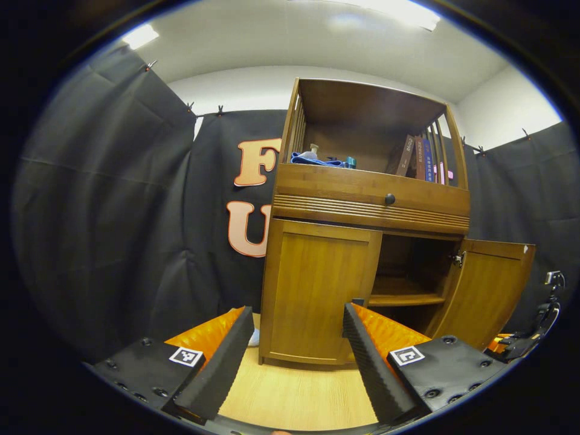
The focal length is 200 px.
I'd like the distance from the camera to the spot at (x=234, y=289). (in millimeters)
1008

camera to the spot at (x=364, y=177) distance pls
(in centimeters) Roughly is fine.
45

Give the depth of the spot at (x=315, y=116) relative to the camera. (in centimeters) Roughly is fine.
80

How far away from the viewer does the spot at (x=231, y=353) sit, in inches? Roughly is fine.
3

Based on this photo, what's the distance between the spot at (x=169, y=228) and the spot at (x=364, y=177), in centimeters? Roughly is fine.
96

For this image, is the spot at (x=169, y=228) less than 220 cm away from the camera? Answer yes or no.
yes

